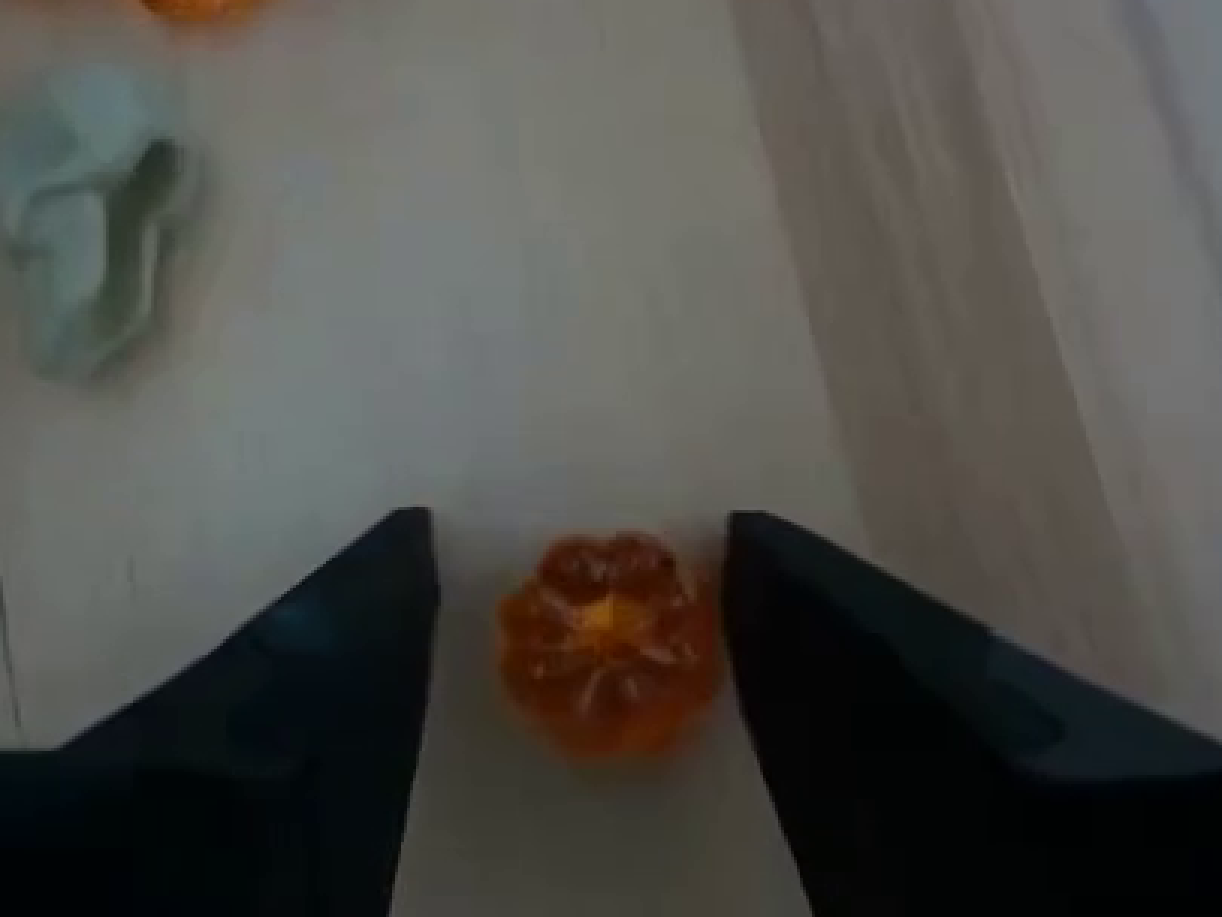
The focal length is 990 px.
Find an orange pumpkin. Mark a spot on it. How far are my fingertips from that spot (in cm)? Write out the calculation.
Where the fingertips would meet: pixel (576, 550), depth: about 10.9 cm
Orange pumpkin: pixel (607, 634), depth: about 9.4 cm
Ahead = object depth - fingertip depth = 9.4 - 10.9 = -1.5 cm
Right of the fingertips: about 0.2 cm
Down from the fingertips: about 0.6 cm
Total distance = sqrt(ahead^2 + right^2 + down^2) = sqrt((-1.5)^2 + 0.2^2 + 0.6^2) = 1.6 cm
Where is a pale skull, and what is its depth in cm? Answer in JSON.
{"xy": [85, 215], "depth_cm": 10.4}
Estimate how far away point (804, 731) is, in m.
0.085
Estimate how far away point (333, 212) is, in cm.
10.8
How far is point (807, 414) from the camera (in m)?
0.103
